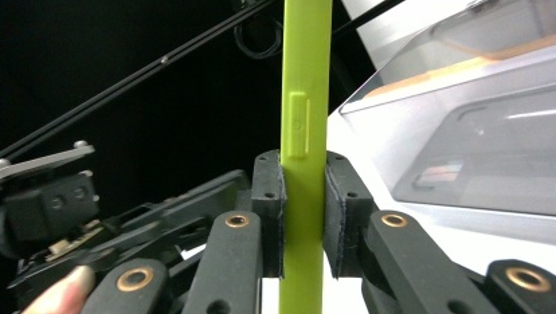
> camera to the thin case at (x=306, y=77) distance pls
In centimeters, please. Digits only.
7.7
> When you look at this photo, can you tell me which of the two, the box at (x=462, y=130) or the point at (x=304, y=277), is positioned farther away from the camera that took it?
box at (x=462, y=130)
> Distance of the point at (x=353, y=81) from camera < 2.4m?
yep
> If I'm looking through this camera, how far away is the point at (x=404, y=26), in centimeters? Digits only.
144.0
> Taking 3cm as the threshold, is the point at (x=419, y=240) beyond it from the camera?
yep
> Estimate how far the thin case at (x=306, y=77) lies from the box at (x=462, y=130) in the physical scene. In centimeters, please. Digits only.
14.1
